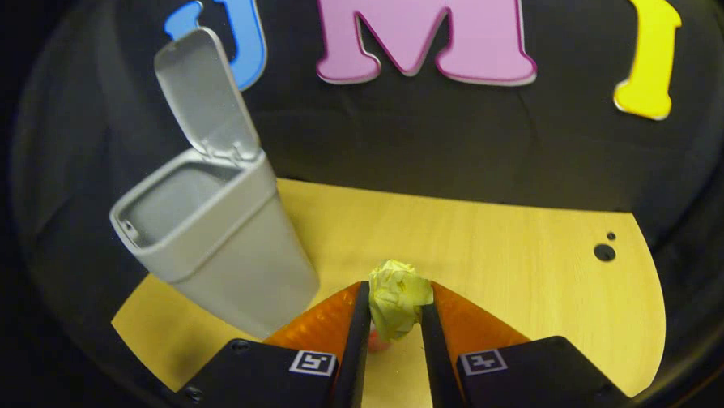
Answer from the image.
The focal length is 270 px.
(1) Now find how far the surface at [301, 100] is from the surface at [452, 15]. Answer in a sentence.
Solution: The actual distance between the surface at [452, 15] and the surface at [301, 100] is close to 0.33 m.
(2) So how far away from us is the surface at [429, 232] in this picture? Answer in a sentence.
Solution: From where the picture was taken, the surface at [429, 232] is about 0.51 m away.
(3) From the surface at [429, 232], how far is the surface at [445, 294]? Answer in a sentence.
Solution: As the crow flies, the surface at [429, 232] to the surface at [445, 294] is 0.40 m.
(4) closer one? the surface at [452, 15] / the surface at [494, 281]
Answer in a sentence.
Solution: Depth-wise, of the surface at [452, 15] and the surface at [494, 281], the nearer is the surface at [452, 15].
